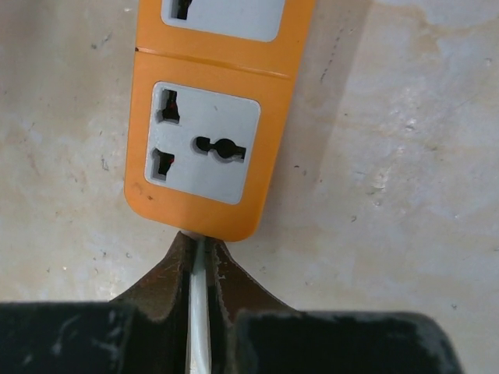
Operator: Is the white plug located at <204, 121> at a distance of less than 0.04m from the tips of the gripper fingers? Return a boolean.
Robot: False
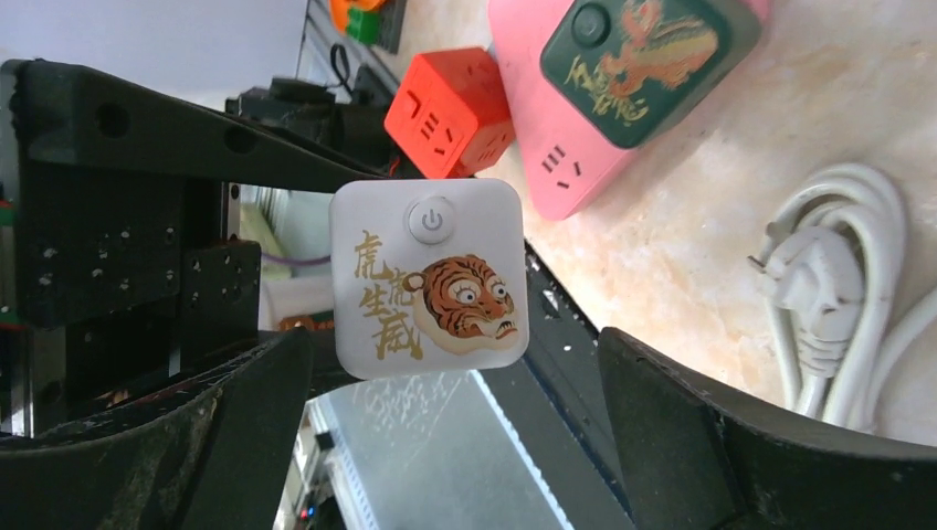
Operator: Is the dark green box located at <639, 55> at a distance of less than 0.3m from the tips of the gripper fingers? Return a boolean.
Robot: True
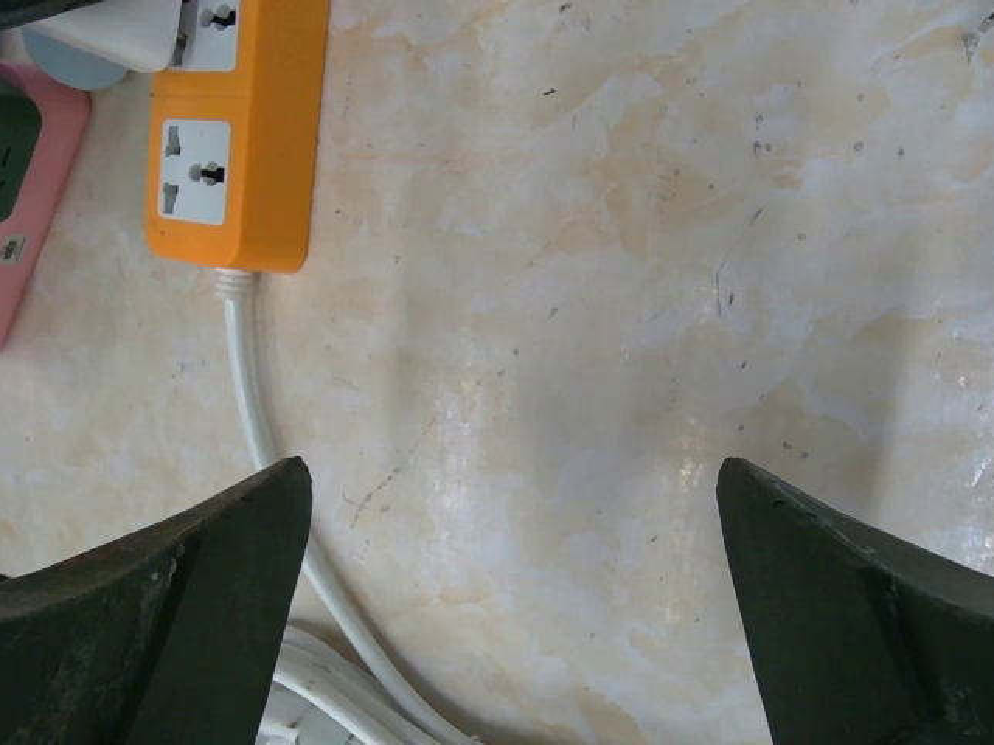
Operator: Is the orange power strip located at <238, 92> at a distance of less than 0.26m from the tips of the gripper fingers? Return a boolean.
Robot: True
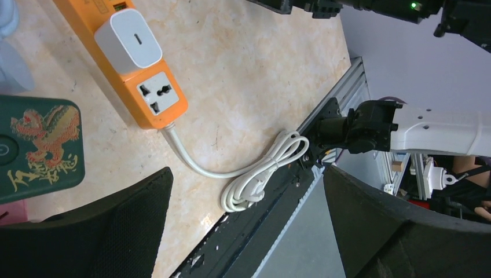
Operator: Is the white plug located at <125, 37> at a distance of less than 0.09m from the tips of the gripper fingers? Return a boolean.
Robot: False
